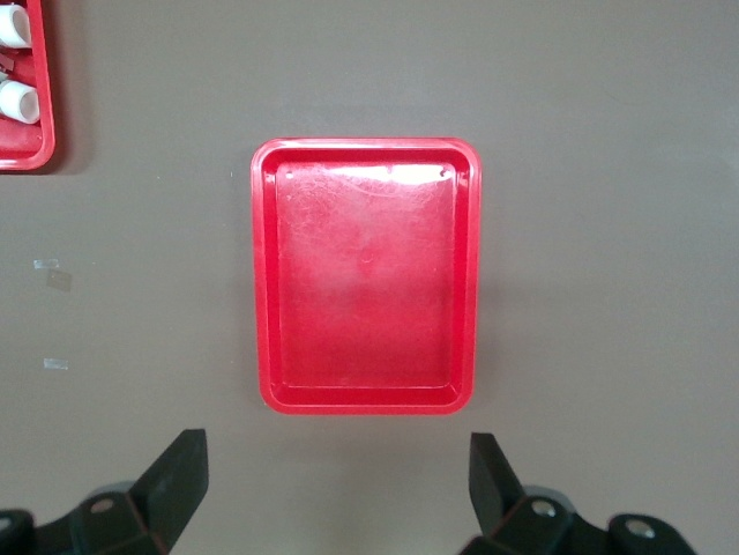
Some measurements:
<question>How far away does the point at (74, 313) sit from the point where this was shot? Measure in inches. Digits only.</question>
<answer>22.4</answer>
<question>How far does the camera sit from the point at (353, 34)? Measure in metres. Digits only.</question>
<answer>0.516</answer>
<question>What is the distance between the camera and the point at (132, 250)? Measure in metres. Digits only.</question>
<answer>0.557</answer>
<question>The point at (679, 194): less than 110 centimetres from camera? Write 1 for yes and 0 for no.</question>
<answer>1</answer>
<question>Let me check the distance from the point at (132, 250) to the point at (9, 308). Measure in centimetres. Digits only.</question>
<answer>18.1</answer>
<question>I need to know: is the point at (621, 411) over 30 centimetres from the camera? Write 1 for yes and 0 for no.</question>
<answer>1</answer>
